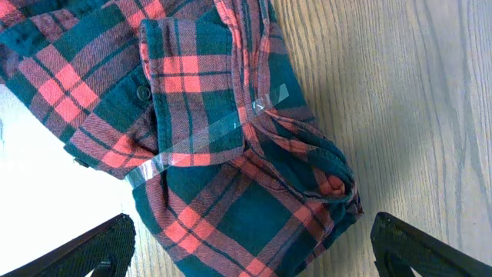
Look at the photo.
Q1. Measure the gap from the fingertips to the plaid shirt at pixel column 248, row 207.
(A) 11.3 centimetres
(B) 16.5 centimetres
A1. A

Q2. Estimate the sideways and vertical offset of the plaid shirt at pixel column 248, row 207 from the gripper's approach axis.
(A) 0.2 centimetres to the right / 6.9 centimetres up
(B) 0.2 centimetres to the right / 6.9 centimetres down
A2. B

